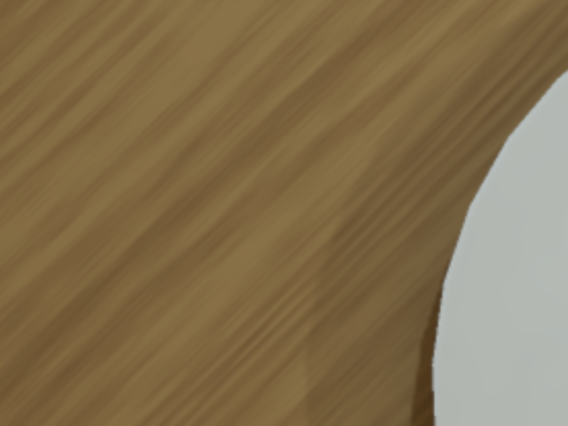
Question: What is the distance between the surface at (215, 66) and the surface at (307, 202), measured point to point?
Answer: 0.047 m.

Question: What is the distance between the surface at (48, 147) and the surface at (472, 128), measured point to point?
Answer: 0.119 m.

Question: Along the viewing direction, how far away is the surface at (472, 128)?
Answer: 0.770 m.

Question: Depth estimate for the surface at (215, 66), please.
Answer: 0.767 m.

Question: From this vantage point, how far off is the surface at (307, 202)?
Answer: 0.758 m.

